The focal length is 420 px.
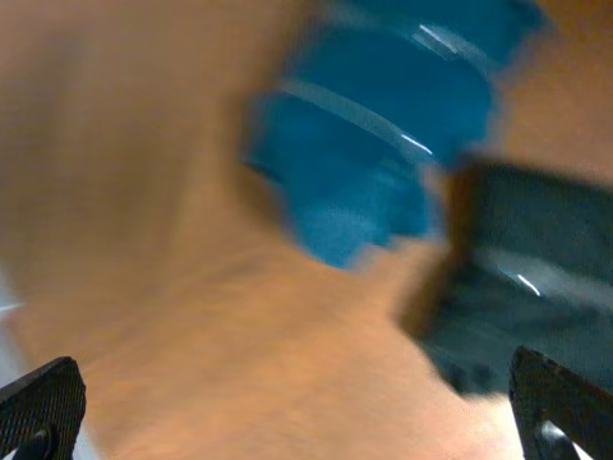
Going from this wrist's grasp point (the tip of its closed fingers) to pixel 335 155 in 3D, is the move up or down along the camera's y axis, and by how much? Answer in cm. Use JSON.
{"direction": "up", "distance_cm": 8.6}

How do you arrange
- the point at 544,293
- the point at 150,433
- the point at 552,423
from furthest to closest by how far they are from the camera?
the point at 150,433, the point at 544,293, the point at 552,423

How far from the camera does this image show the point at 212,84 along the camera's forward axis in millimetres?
331

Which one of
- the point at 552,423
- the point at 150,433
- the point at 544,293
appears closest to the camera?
the point at 552,423

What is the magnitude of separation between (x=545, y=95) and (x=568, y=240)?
0.106 m

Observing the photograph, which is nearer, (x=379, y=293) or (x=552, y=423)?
(x=552, y=423)

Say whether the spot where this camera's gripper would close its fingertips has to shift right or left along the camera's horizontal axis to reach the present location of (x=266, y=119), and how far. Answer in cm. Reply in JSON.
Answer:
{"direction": "left", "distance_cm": 2.4}

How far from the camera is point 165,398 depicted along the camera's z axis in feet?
1.061

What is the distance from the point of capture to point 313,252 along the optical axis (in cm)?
30.3

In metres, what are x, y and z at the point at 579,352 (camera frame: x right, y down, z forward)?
(0.180, 0.081, 0.285)

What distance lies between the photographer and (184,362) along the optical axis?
32.3 cm

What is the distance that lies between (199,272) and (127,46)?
7.94 inches

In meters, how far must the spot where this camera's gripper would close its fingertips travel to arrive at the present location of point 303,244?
0.212

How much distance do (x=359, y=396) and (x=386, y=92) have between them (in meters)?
0.220

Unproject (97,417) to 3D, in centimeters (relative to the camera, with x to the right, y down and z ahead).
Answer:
(-17.2, 15.4, 32.8)

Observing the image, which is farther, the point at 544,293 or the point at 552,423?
the point at 544,293

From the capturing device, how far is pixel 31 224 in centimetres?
34.1

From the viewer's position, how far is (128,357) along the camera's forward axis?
32.8 cm

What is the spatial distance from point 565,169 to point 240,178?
0.235 meters

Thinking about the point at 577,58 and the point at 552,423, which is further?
the point at 577,58

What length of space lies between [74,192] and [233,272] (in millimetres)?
155

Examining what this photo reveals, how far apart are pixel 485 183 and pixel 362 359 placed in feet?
0.508

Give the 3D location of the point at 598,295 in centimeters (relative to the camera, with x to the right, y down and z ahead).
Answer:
(19.1, 4.3, 28.3)

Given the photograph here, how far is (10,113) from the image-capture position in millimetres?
348

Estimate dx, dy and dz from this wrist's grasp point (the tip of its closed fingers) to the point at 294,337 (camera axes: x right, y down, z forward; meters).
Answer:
(-0.003, 0.048, 0.221)

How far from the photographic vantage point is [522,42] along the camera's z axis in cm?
30.6

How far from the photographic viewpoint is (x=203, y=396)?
321mm
